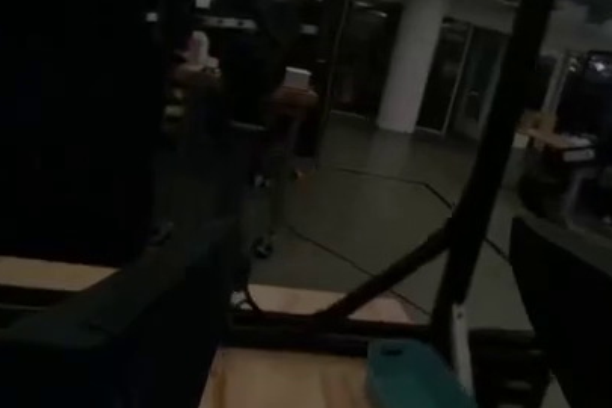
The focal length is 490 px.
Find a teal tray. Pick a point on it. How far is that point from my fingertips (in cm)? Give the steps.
Where the fingertips would meet: at (379, 240), depth ~ 11.0 cm
Teal tray: at (416, 393), depth ~ 67.3 cm
Forward = object depth - fingertip depth = 67.3 - 11.0 = 56.3 cm
Right of the fingertips ~ 10.4 cm
Down from the fingertips ~ 31.0 cm
Distance = sqrt(forward**2 + right**2 + down**2) = sqrt(56.3**2 + 10.4**2 + 31.0**2) = 65.1 cm
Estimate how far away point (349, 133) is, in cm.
548.8
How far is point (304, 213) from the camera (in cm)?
350.4
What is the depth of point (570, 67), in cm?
538.2
